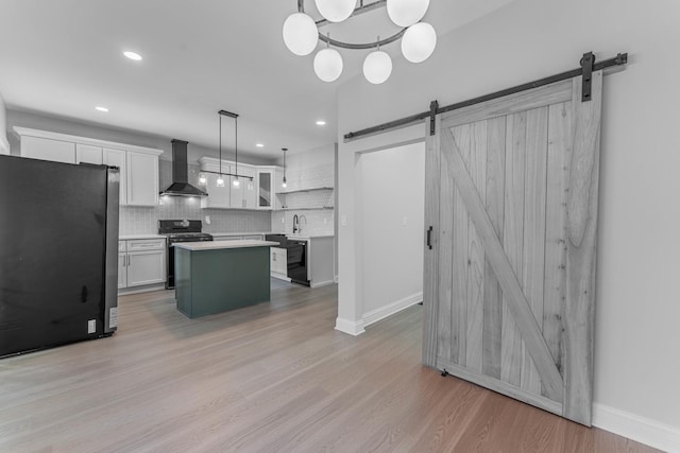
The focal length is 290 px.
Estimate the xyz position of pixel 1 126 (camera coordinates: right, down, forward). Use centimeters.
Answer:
(-433, -128, 371)

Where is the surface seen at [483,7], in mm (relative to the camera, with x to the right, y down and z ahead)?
(1047, -1592, 2111)

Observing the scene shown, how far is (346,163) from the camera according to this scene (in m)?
3.22

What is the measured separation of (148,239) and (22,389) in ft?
10.1

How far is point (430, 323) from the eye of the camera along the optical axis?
2504 millimetres

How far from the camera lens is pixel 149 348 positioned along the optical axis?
284 centimetres

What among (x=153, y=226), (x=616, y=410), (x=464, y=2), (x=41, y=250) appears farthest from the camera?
(x=153, y=226)

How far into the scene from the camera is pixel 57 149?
4.31 m

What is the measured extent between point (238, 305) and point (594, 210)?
3980 millimetres

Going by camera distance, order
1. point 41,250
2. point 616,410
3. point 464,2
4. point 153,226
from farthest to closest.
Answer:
point 153,226 > point 41,250 > point 464,2 > point 616,410

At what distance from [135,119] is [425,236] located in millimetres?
4735

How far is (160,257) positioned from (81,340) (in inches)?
87.3

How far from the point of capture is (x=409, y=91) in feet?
8.67

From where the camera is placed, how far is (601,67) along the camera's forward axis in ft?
5.54

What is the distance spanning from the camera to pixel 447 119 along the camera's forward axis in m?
2.34

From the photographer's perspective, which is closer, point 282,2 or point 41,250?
point 282,2

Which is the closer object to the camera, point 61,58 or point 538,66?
point 538,66

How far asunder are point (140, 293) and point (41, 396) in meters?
3.05

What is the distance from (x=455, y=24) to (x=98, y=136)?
5.63 m

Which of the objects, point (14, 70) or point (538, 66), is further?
point (14, 70)

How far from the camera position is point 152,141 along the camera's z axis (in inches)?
216

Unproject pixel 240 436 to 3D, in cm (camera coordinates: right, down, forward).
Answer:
(-58, 122, 169)

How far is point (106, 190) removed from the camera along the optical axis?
3105mm
